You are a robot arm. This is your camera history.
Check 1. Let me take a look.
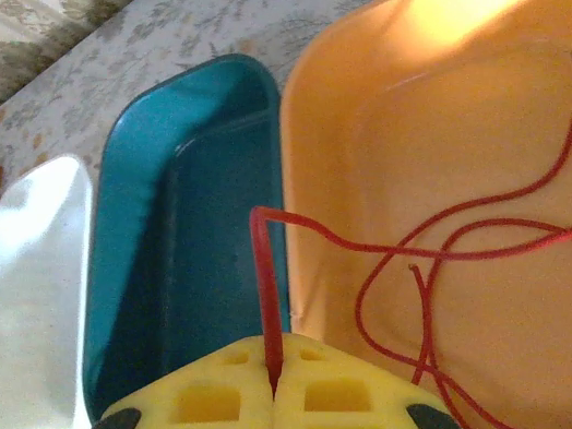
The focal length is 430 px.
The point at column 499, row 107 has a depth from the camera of 23.4 centimetres.
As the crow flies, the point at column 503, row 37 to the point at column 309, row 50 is 10.5 centimetres.
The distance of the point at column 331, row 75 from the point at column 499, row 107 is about 9.3 centimetres.
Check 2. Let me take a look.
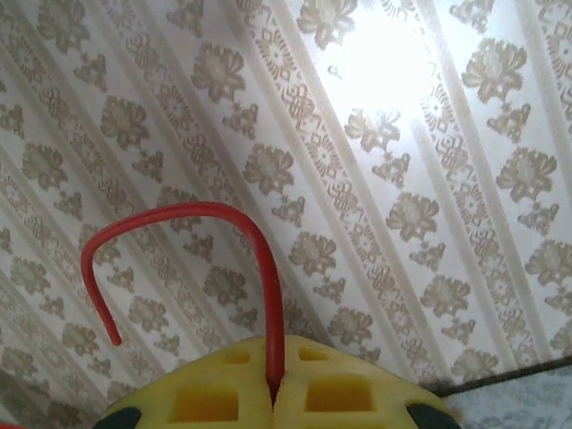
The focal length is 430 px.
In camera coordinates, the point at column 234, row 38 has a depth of 48.2 centimetres.
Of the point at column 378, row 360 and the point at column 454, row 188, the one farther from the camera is the point at column 378, row 360.
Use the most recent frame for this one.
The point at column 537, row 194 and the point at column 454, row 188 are 10.0 centimetres apart.
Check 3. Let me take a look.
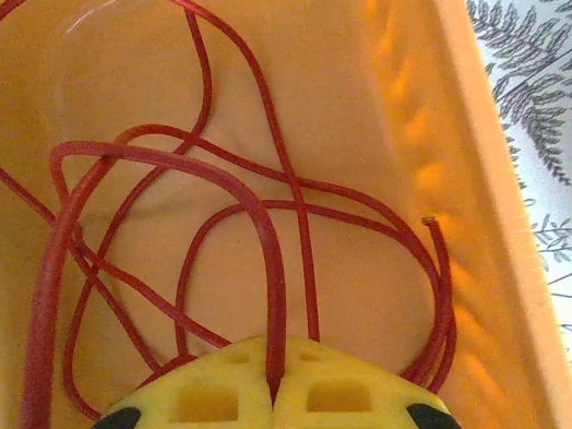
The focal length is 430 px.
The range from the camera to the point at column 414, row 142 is 13.8 centimetres.
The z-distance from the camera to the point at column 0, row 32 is 14.9 centimetres.
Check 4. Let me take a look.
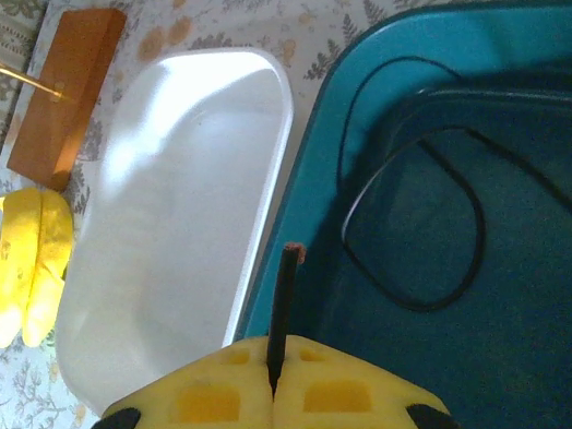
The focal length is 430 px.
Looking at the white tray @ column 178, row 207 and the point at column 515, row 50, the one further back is the white tray @ column 178, row 207.
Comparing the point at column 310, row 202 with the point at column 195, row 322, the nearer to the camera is the point at column 310, row 202.
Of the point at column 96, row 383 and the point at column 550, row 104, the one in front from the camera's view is the point at column 550, row 104.
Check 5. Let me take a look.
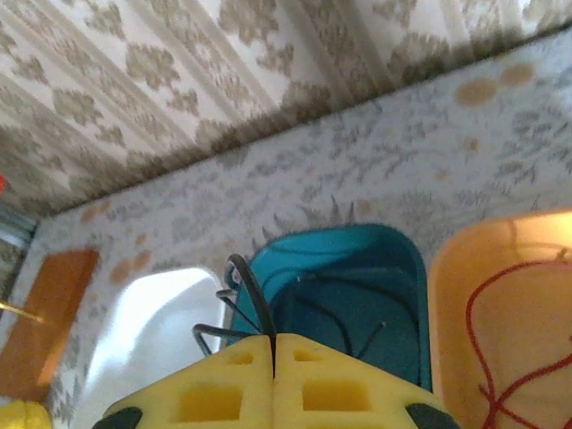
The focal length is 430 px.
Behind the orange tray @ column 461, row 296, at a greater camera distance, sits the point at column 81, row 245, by 34.5 centimetres.
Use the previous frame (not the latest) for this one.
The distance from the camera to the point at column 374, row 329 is 24.6 centimetres.
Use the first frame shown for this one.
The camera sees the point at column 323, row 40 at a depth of 22.9 centimetres.
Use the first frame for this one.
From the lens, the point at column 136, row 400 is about 6.7 centimetres away.
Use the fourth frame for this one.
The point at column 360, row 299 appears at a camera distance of 25.4 centimetres.
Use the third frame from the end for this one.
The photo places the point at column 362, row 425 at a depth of 6.1 centimetres.
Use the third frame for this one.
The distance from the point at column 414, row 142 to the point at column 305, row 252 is 5.3 centimetres.
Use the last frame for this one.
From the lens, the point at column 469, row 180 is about 39.9 centimetres away.
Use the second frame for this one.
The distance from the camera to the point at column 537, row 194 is 53.3 centimetres.
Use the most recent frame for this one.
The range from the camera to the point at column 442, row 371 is 27.5 centimetres.
